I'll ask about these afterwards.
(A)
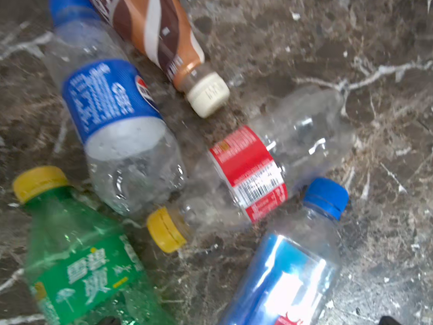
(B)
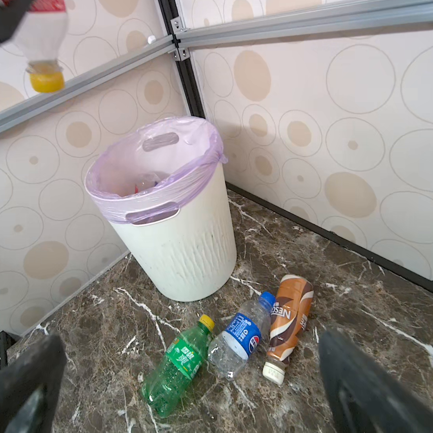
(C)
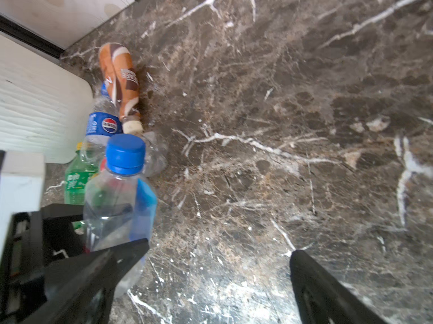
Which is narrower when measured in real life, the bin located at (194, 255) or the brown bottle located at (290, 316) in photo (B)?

brown bottle

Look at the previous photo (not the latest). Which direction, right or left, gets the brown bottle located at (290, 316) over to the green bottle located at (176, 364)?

left

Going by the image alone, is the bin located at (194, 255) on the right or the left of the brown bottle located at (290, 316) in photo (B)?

left

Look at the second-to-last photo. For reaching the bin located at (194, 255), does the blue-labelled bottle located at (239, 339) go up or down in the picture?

up

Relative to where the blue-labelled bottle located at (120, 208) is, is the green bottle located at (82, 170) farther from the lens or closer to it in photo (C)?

farther

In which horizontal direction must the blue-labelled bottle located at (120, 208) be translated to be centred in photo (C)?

right

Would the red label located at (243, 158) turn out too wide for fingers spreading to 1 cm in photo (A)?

Yes.

